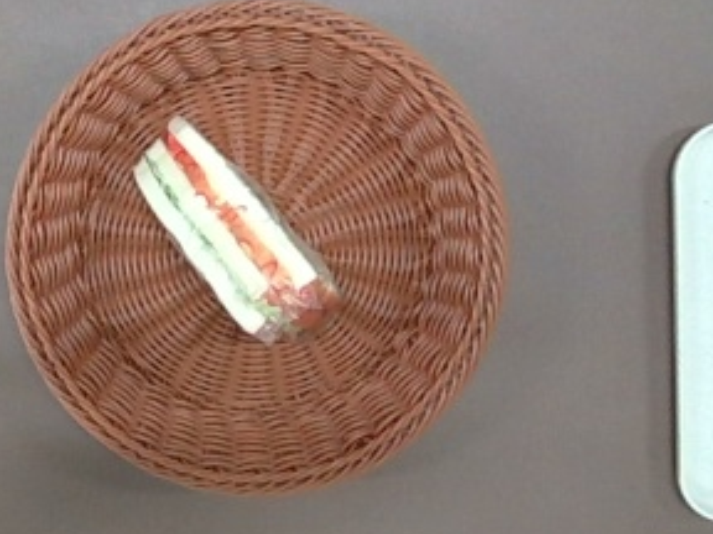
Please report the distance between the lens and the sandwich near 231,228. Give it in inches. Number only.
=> 20.1
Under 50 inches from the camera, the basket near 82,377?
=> Yes.
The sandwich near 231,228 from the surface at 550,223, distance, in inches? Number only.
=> 9.1
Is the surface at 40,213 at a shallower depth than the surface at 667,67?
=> Yes.
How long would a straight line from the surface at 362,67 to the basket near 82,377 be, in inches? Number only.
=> 9.9
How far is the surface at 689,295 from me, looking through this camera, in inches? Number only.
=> 25.8
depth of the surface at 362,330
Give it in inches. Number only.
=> 24.4
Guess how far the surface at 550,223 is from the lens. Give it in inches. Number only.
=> 25.2
